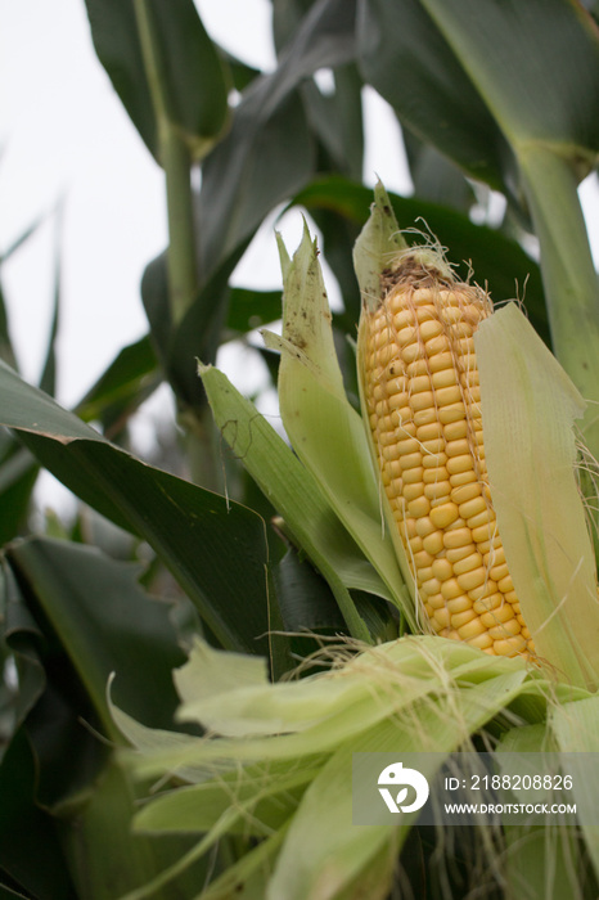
### open gripper how much for the corn cob at column 437, row 449? Tell me briefly.
The physical width of the corn cob at column 437, row 449 comes out to 0.040 m.

### depth from camera for the corn cob at column 437, row 449
Tell me briefly.
The z-distance from the camera to the corn cob at column 437, row 449 is 0.392 m.

